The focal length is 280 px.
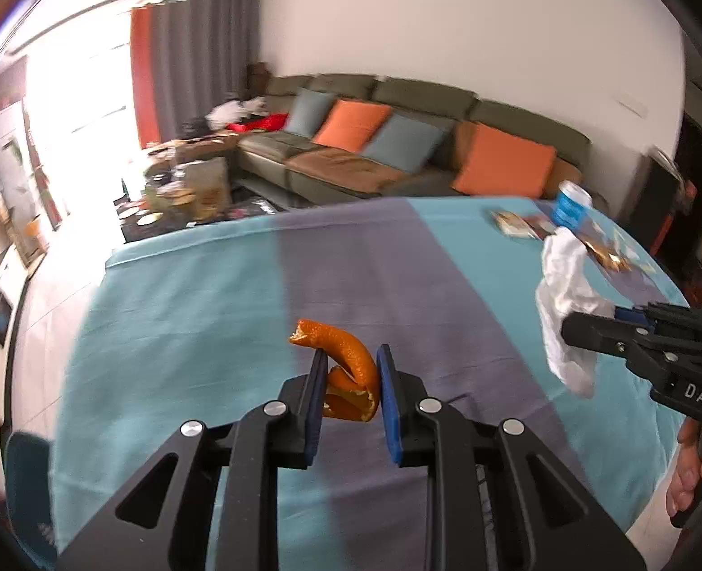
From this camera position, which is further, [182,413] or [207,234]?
[207,234]

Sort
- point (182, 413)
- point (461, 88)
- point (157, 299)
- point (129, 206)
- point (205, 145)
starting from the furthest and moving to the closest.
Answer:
point (205, 145) > point (461, 88) > point (129, 206) > point (157, 299) > point (182, 413)

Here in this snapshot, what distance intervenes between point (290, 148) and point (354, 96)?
660 millimetres

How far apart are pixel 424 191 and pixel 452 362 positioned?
115.2 cm

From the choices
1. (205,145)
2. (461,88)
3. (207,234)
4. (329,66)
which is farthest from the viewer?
(329,66)

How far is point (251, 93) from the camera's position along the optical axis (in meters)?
2.65

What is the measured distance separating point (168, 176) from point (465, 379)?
155.3cm

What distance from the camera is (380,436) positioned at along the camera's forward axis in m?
0.14

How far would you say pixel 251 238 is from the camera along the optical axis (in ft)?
0.89

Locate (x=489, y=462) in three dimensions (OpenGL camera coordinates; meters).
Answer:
(0.040, -0.052, -0.061)

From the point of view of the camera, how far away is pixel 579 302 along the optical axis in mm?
114

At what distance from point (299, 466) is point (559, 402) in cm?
19.9

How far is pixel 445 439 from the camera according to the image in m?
0.07

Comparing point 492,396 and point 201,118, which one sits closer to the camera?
point 492,396

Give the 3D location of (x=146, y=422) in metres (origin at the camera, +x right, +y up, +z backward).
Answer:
(-0.135, -0.091, -0.128)

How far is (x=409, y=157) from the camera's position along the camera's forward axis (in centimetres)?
139.8

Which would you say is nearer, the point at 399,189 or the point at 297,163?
the point at 399,189

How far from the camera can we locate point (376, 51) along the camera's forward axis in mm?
1604

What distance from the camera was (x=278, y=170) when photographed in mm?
1660

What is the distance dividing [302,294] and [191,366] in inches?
4.17

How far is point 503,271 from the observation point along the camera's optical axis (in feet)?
0.87

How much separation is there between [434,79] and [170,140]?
2995mm

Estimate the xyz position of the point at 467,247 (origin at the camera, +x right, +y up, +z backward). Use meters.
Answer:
(0.131, 0.042, -0.290)
